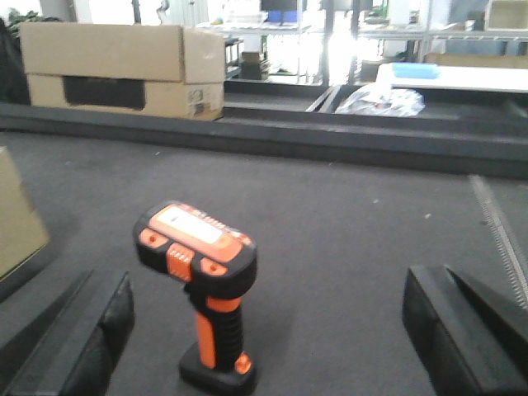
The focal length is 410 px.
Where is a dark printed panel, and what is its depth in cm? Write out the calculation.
Position in the image: (105, 92)
Edges: (103, 105), (104, 78)
Apparent size = sqrt((104 - 103)**2 + (105 - 78)**2) = 27 px
Real size ~ 7.0 cm
Depth = focal length * real size / apparent size = 410 * 7.0 / 27 = 106.3 cm
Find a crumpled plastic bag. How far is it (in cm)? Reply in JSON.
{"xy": [379, 99], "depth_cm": 156.2}
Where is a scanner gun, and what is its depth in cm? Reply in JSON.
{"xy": [207, 281], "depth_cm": 33.4}
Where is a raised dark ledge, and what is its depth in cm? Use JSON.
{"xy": [330, 140], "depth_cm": 93.3}
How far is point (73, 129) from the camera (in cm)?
113.8
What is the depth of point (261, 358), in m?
0.448
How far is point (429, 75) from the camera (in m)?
2.055
